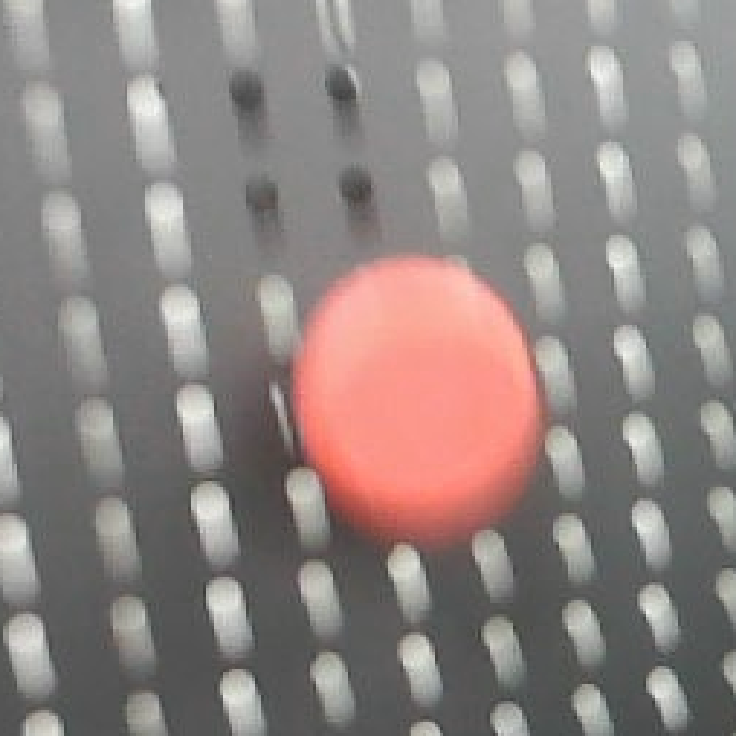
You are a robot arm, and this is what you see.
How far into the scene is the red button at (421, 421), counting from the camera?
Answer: 22.1 centimeters.
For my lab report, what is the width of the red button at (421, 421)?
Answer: 3.7 centimeters.
